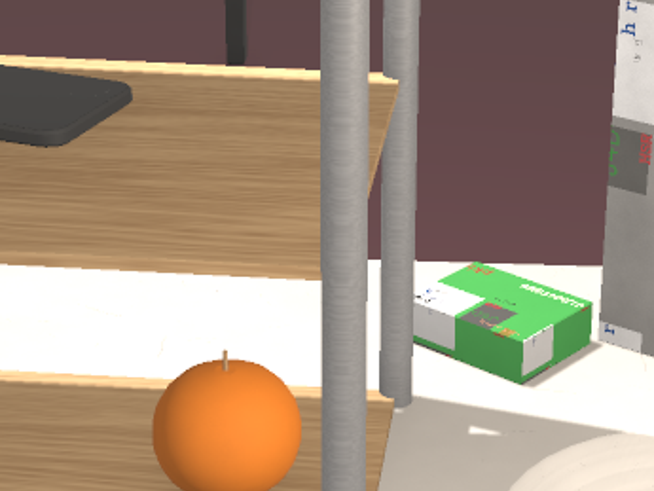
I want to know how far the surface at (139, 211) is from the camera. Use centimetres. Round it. 77 cm
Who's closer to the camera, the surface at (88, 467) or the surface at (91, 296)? The surface at (88, 467)
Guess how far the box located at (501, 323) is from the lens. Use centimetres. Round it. 104 cm
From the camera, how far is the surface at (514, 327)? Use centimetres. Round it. 103 cm
